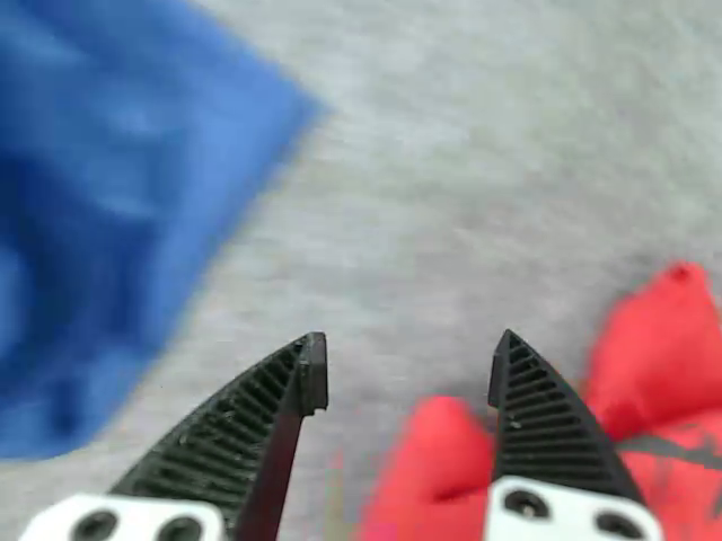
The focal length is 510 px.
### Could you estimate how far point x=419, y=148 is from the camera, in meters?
approximately 0.161 meters

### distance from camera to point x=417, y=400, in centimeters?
approximately 17.5 centimeters

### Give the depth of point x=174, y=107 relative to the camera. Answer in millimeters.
approximately 152 millimeters

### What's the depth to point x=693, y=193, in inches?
approximately 6.8 inches

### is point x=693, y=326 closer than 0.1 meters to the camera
no

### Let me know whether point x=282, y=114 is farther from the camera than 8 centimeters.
yes

